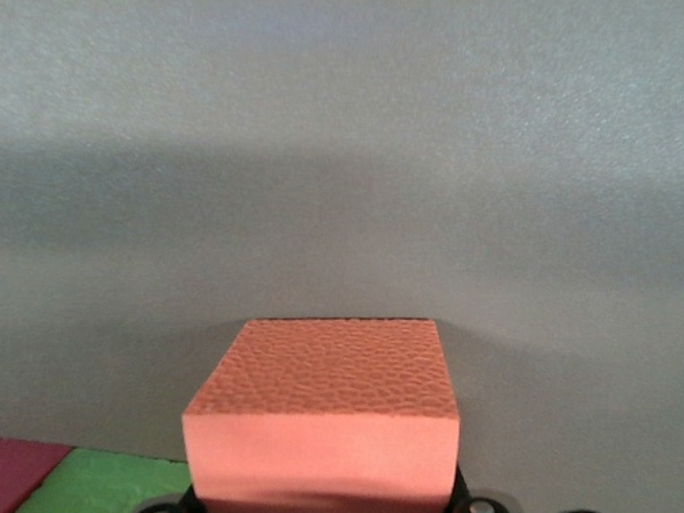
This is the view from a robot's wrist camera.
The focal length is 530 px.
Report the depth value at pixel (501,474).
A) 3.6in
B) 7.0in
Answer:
B) 7.0in
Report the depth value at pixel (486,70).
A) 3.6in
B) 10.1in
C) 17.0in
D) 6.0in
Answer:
D) 6.0in
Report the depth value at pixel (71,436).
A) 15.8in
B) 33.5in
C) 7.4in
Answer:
C) 7.4in
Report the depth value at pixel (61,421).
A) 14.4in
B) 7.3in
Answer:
B) 7.3in
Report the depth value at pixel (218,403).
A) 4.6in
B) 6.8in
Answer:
A) 4.6in
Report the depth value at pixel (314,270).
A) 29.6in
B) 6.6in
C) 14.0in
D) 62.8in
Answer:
B) 6.6in
